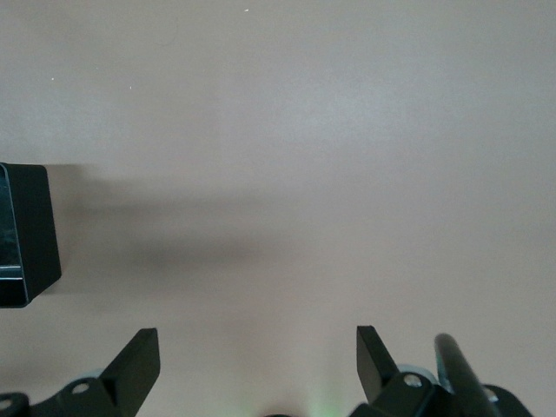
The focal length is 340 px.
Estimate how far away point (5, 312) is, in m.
0.667
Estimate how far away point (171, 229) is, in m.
0.631
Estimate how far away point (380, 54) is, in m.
0.567
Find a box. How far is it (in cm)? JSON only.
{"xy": [31, 234], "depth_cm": 55.3}
